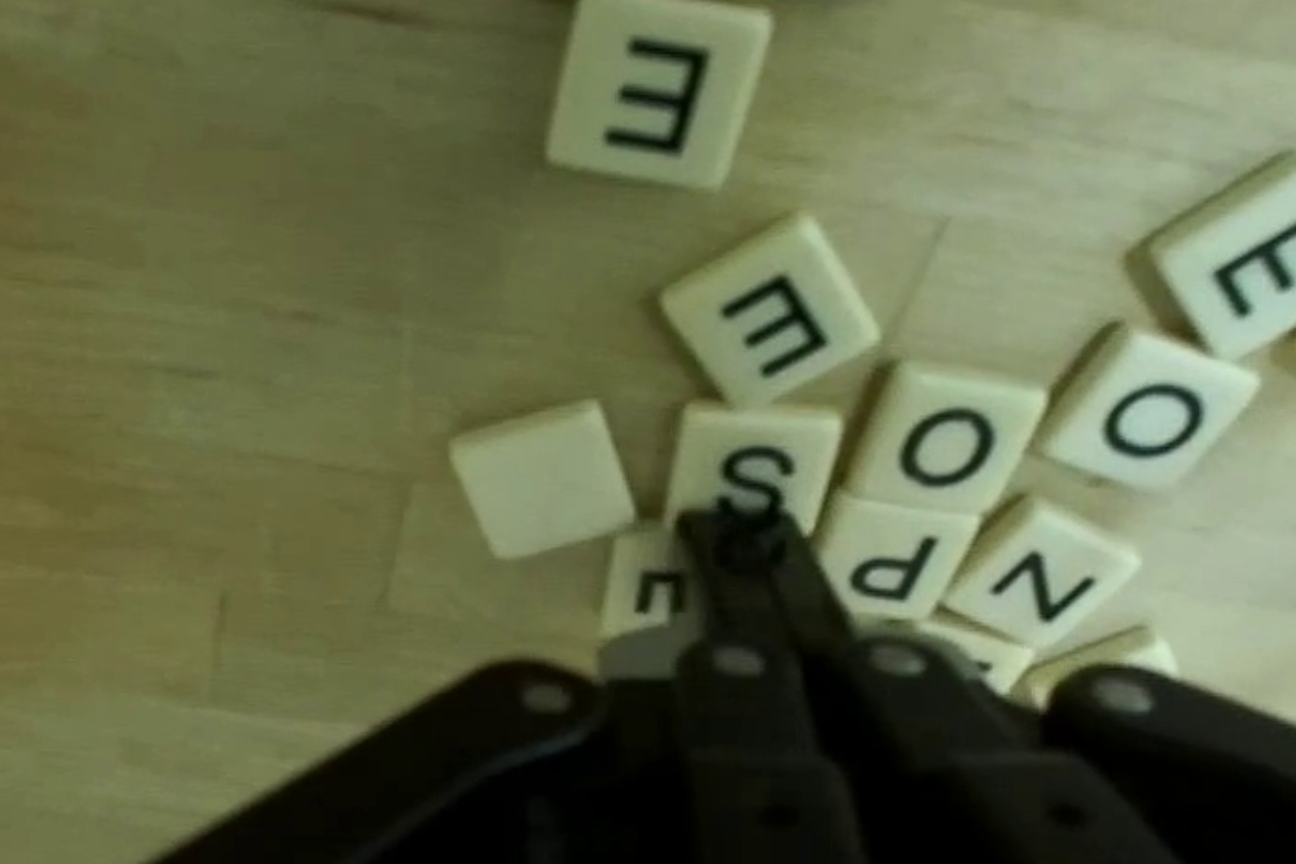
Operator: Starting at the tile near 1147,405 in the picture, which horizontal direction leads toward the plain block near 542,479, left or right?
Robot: left
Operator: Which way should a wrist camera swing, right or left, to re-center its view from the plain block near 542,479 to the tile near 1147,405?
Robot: right
